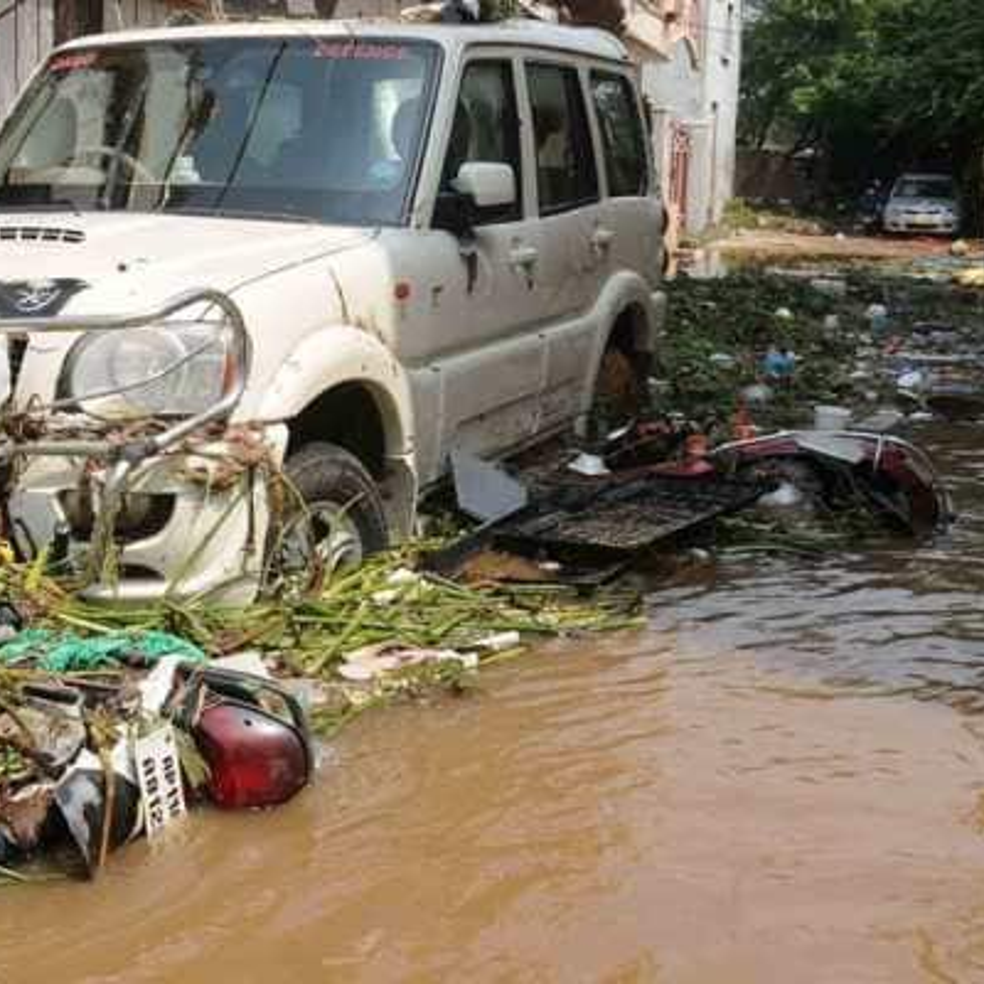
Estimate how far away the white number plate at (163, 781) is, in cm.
375.4
